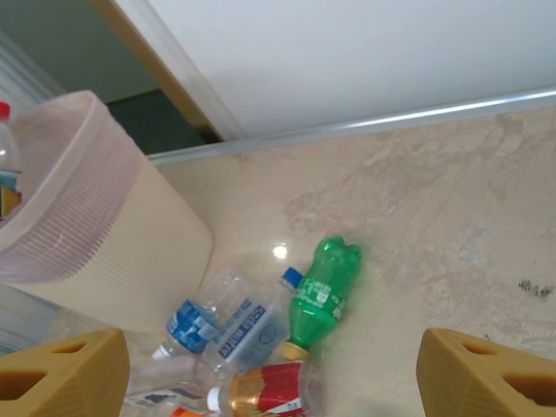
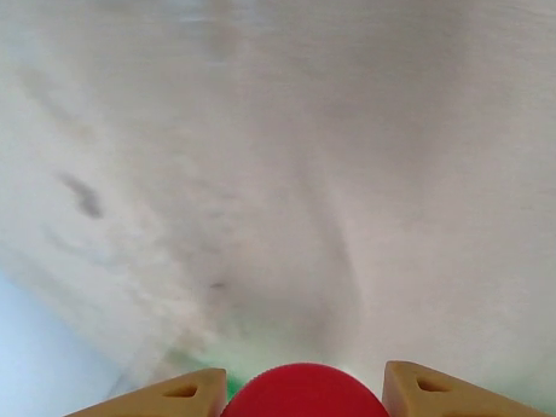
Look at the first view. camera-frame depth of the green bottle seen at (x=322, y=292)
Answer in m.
0.478 meters

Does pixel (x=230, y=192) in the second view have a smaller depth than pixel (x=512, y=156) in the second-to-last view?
Yes

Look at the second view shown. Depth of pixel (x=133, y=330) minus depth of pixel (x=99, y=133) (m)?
0.228 meters

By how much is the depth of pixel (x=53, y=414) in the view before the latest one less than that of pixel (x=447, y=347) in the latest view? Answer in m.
0.100 meters

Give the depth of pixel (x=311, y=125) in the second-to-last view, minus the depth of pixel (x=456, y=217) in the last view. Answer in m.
0.726 meters

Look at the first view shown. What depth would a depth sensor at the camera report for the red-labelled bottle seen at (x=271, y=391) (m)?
0.433 meters

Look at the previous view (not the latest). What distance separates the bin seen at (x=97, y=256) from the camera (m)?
0.482 meters

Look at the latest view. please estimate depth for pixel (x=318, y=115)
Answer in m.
0.111 meters

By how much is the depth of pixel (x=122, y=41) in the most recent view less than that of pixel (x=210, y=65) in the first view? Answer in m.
0.655 meters

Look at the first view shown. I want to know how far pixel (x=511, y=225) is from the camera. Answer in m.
0.481 meters

